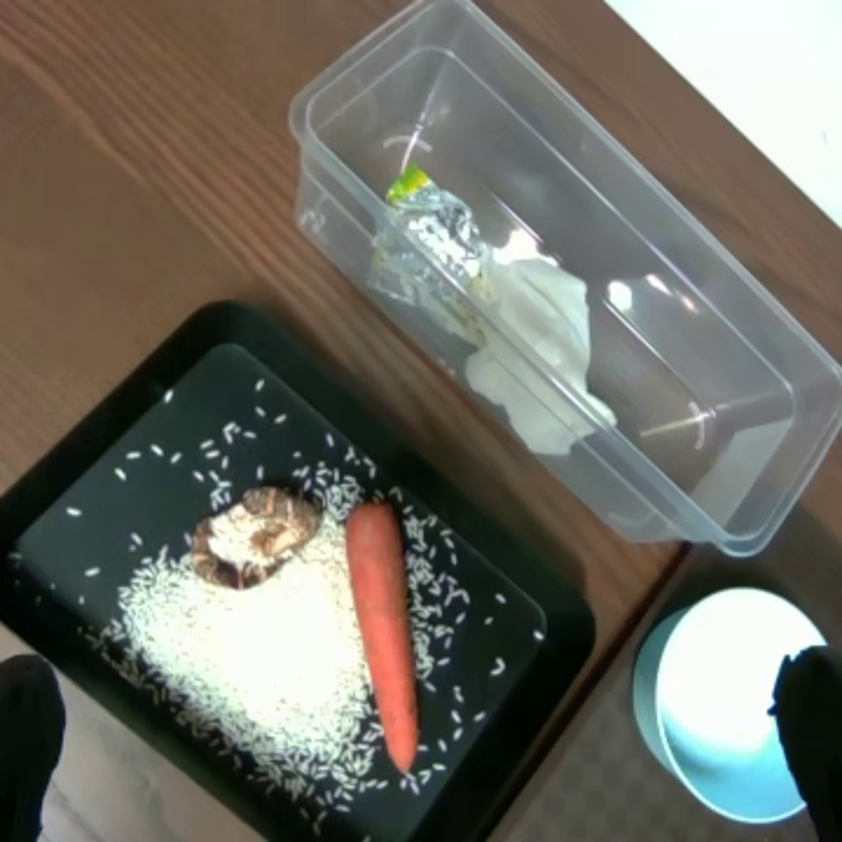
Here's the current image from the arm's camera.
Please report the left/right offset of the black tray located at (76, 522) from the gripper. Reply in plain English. Close to 172 millimetres to the left.
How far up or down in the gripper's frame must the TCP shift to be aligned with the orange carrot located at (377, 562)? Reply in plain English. Shift 163 millimetres down.
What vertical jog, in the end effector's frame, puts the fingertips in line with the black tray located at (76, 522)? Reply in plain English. Move 139 millimetres down.
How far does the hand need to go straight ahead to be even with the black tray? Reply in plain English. Approximately 245 millimetres.
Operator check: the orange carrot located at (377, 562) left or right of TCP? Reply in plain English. Left, judging by the image.
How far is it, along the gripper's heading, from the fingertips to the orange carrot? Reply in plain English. Around 246 millimetres forward.
